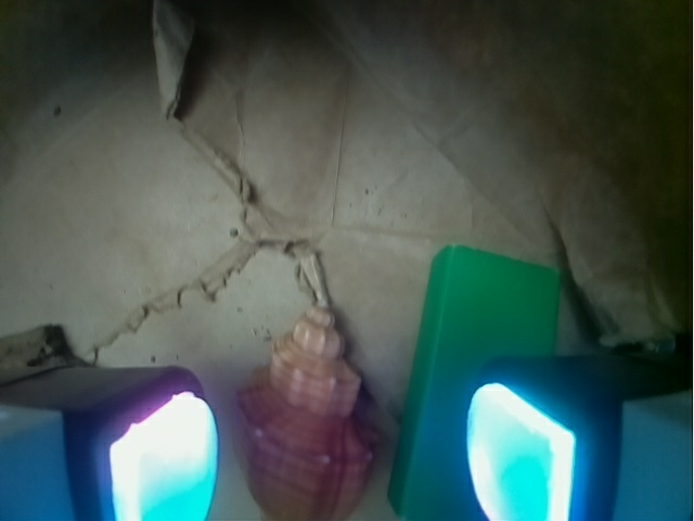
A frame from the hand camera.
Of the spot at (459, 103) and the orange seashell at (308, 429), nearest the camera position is the orange seashell at (308, 429).
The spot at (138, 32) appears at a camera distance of eleven centimetres.
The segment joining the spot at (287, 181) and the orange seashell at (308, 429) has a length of seven centimetres.
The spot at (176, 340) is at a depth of ten centimetres.
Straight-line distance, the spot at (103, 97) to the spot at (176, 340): eight centimetres.
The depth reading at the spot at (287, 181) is ten centimetres.
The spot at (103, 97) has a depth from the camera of eleven centimetres.
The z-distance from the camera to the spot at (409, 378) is ten centimetres.
